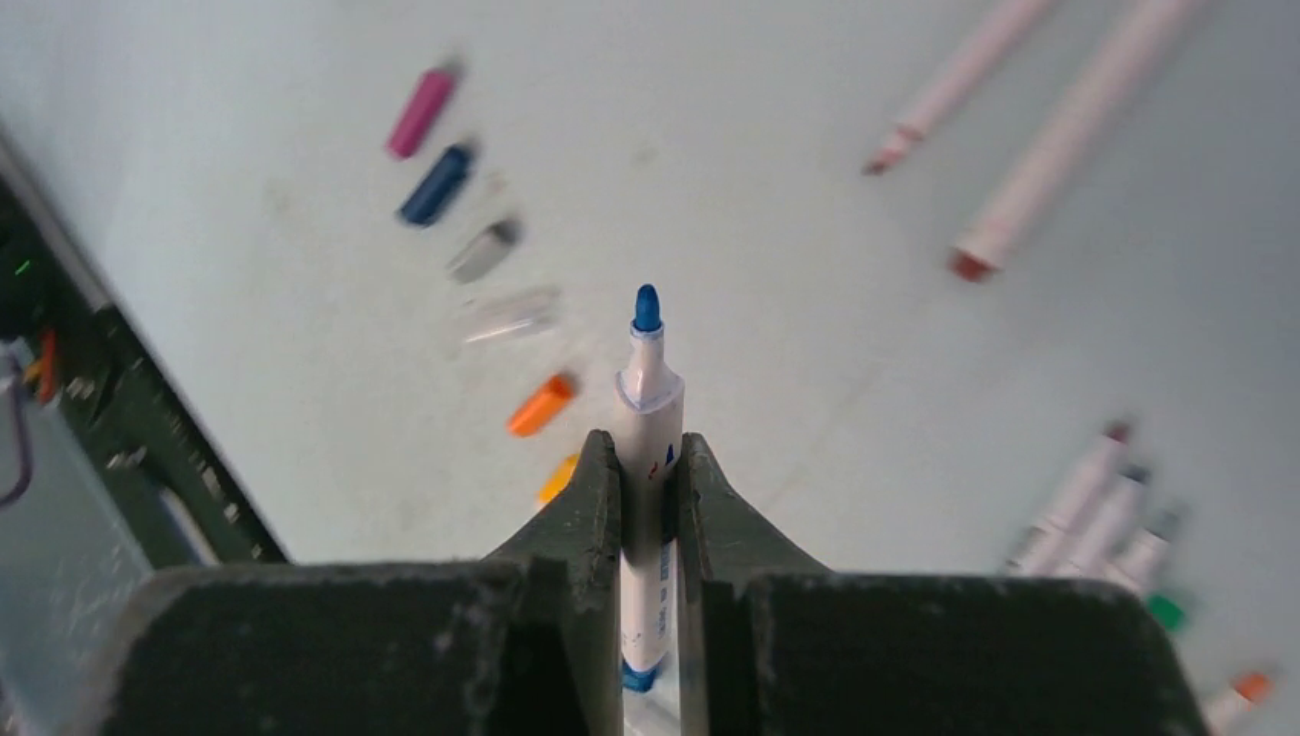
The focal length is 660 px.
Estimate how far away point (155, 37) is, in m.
0.368
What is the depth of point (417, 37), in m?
0.280
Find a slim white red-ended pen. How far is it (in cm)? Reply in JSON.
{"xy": [1144, 34], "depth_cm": 16.7}
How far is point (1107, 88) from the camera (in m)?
0.172
